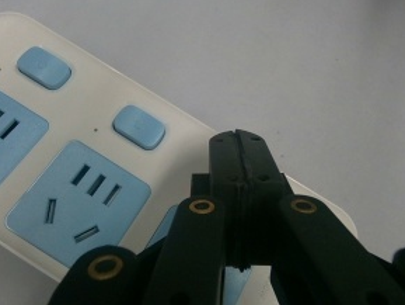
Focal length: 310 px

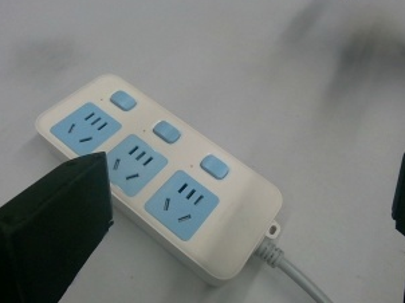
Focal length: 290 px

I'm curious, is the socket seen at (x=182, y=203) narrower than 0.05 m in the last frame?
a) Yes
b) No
a
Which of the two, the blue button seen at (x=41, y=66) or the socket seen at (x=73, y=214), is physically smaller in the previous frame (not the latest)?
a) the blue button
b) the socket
a
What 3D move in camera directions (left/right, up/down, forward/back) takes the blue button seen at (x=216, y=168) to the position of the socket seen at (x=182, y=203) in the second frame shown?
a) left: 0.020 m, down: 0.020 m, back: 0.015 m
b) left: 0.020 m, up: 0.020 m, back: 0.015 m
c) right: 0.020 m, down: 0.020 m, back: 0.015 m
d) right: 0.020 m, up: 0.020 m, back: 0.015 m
a
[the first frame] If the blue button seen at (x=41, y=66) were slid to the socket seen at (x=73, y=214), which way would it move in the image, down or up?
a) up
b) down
b
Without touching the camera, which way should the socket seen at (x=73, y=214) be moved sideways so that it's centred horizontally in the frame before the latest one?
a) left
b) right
b
